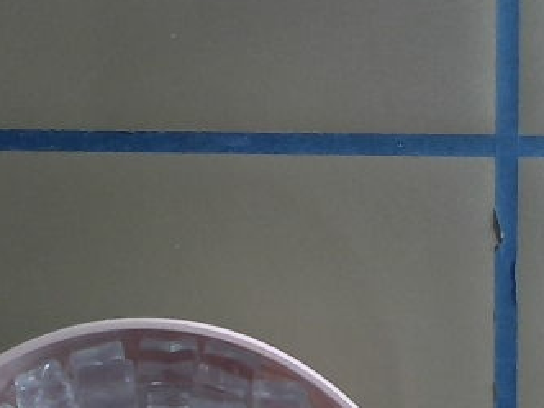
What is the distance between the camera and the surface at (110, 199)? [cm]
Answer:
It's roughly 35.0 cm from the lens.
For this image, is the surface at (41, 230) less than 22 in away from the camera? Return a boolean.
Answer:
True
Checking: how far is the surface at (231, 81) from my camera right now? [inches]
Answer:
Close to 13.7 in.
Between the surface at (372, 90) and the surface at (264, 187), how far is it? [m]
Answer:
0.067 m
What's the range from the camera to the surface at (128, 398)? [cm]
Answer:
Looks like 30.3 cm.
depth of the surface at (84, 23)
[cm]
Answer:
Its depth is about 34.9 cm.
